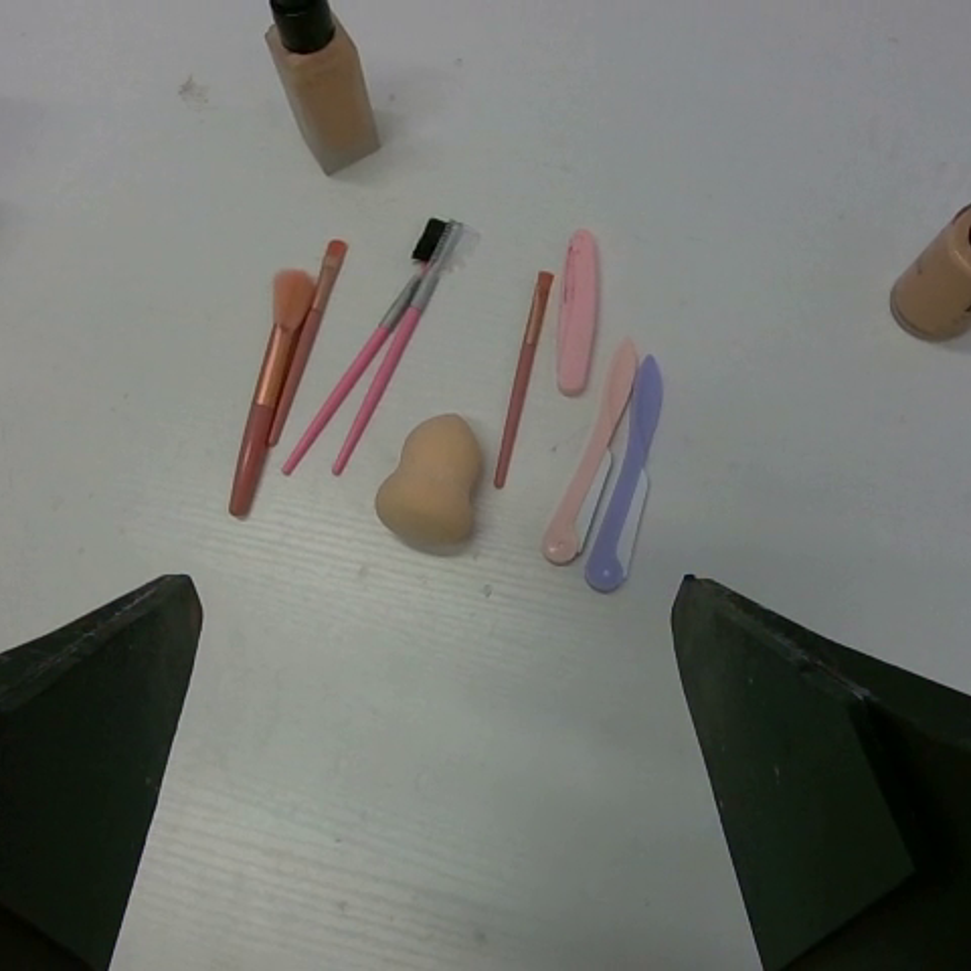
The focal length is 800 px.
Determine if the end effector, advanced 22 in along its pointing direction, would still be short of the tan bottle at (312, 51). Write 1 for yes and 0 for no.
0
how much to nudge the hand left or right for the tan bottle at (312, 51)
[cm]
Roughly 5.0 cm to the left.
